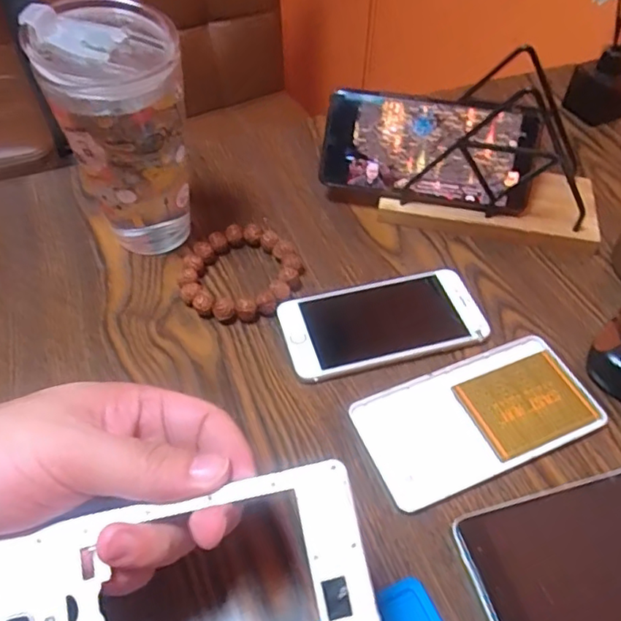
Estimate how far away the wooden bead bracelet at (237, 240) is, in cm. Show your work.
Opposite edges: (179, 273), (303, 273)
Physical span across the view ~ 8.9 cm
Span in the image = 303 - 179 = 124 px
Focal length ~ 570 px
Distance from the camera = focal length * physical span / span in the image = 570 * 8.9 / 124 = 40.9 cm
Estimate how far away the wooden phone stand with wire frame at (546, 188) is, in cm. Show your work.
Opposite edges: (377, 206), (595, 206)
Physical span across the view ~ 16.5 cm
Span in the image = 595 - 377 = 218 px
Distance from the camera = focal length * physical span / span in the image = 570 * 16.5 / 218 = 43.1 cm
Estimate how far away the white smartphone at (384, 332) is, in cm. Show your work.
Opposite edges: (285, 345), (475, 300)
Physical span across the view ~ 13.4 cm
Span in the image = sqrt((475 - 285)**2 + (345 - 300)**2) = 195 px
Distance from the camera = focal length * physical span / span in the image = 570 * 13.4 / 195 = 39.2 cm
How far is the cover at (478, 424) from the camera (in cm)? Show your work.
Opposite edges: (374, 462), (573, 373)
Physical span across the view ~ 13.3 cm
Span in the image = sqrt((573 - 374)**2 + (462 - 373)**2) = 218 px
Distance from the camera = focal length * physical span / span in the image = 570 * 13.3 / 218 = 34.8 cm
